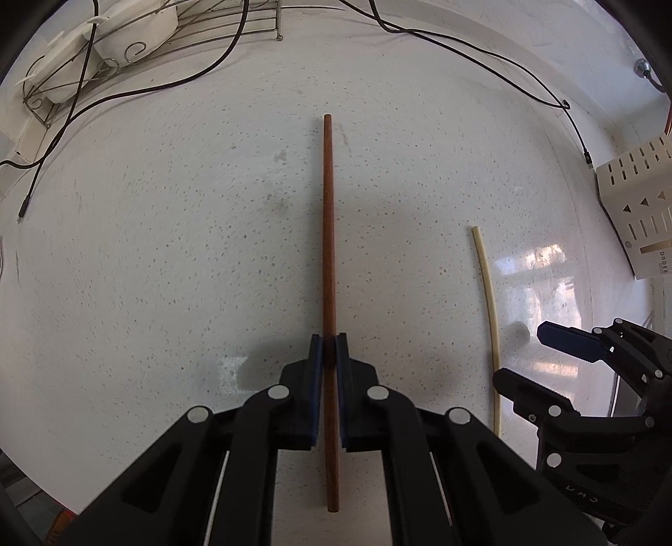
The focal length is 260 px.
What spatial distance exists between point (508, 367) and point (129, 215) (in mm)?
275

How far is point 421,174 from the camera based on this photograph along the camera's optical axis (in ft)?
0.493

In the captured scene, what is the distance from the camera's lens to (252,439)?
5.6cm

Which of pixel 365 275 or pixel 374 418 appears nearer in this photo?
pixel 374 418

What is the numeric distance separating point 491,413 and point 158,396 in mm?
215

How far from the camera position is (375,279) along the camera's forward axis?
13.8 centimetres

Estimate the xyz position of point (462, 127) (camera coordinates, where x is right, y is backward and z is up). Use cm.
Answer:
(10.6, -16.3, 12.5)

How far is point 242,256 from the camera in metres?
0.131

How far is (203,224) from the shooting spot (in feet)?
0.426

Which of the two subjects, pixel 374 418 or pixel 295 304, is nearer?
pixel 374 418

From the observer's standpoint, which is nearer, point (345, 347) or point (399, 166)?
point (345, 347)

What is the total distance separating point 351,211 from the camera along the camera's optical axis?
14.1 cm

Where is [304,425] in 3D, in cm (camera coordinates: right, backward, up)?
(-0.8, -6.8, -4.3)

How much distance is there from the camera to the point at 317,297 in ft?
0.438

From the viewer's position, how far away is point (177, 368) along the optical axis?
11.9cm

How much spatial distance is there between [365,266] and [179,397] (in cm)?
13.0

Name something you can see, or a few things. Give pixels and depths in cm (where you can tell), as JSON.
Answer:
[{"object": "slotted holder", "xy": [638, 201]}, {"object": "wire rack", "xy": [139, 45]}, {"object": "desk", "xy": [167, 251], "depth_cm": 12.5}]

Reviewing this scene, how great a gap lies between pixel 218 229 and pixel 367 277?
86 mm
